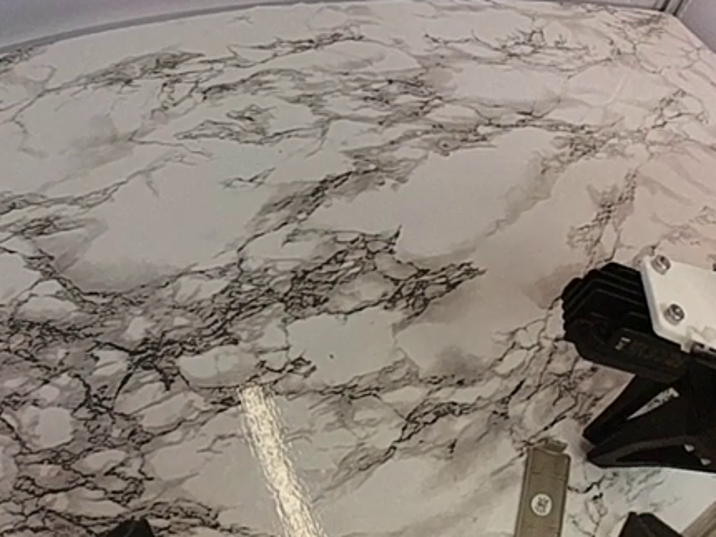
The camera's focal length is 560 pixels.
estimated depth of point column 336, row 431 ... 26.4 cm
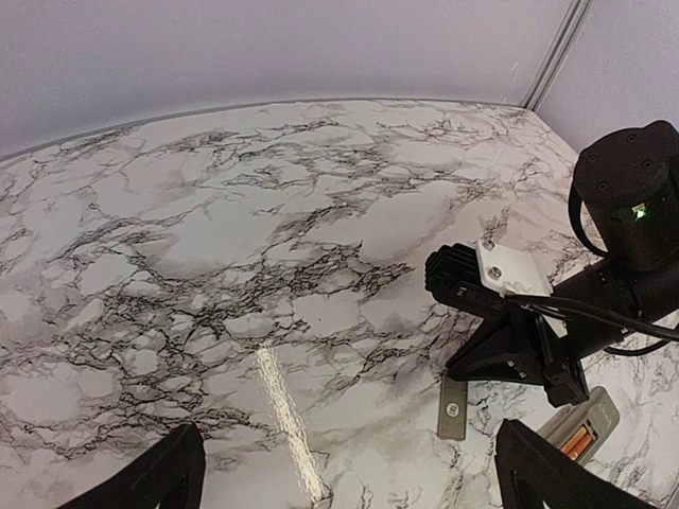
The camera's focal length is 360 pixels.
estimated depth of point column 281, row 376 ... 25.8 cm
